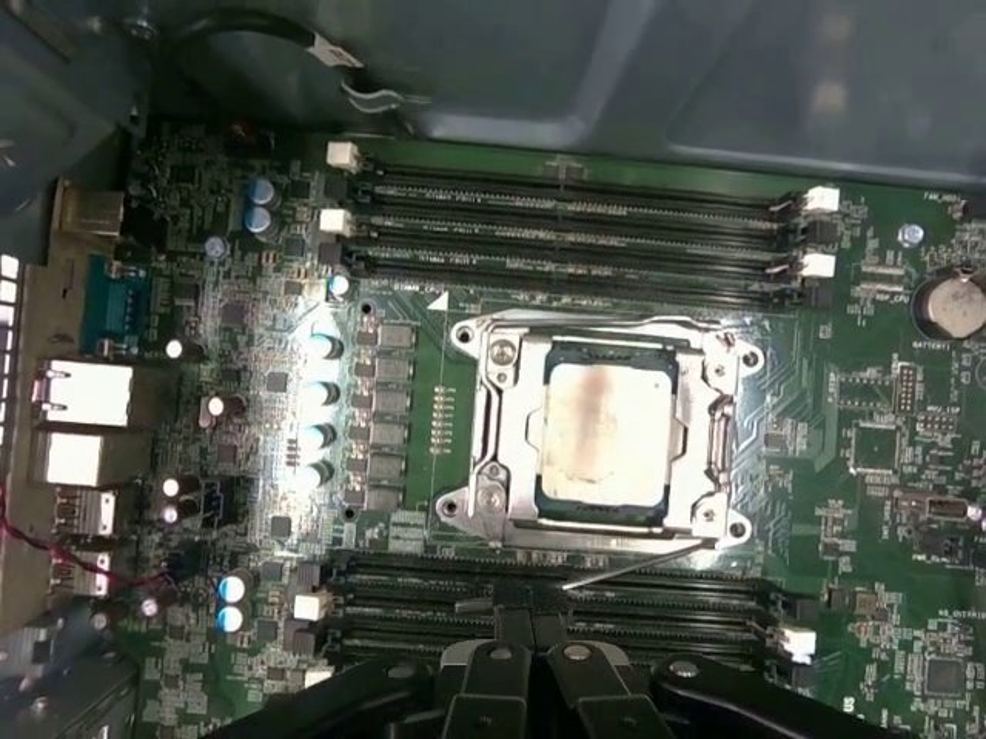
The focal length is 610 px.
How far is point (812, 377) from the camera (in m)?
0.20
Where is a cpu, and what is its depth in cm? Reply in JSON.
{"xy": [606, 430], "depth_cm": 19.4}
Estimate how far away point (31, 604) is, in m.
0.17
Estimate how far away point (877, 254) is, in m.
0.21
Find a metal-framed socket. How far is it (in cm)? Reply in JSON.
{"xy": [493, 445], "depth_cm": 19.6}
